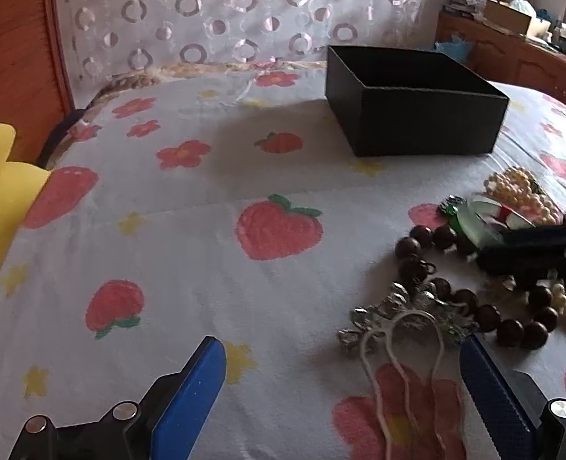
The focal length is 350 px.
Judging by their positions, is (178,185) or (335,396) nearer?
(335,396)

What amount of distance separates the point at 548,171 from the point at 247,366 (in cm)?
29.7

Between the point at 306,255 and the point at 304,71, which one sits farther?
the point at 304,71

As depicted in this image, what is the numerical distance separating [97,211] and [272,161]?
0.132 meters

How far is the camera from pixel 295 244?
0.187 m

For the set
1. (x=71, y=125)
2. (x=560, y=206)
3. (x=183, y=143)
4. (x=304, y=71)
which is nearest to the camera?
(x=560, y=206)

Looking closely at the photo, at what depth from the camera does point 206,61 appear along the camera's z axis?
1.912 meters

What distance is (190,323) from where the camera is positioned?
153 millimetres

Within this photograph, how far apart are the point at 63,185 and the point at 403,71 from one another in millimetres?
340

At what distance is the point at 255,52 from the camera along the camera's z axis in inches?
75.97

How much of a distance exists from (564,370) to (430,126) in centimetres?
19.2

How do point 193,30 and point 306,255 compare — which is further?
point 193,30

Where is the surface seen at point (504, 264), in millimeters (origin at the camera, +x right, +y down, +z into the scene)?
(101, 15, 136)

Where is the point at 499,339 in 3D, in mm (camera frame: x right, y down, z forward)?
(98, 50, 131)

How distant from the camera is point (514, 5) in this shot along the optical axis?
126.9cm

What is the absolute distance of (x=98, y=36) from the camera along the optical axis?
1.639m

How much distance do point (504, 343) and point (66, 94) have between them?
1.404 m

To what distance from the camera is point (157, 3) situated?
1.601 metres

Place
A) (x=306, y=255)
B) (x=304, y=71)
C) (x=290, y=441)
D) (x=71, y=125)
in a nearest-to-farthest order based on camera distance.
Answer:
(x=290, y=441), (x=306, y=255), (x=304, y=71), (x=71, y=125)

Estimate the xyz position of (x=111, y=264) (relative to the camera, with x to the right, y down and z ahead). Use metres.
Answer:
(-0.099, 0.018, 0.182)

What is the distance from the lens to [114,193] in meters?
0.233

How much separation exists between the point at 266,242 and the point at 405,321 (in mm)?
86

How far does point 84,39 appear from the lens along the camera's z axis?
162.0cm
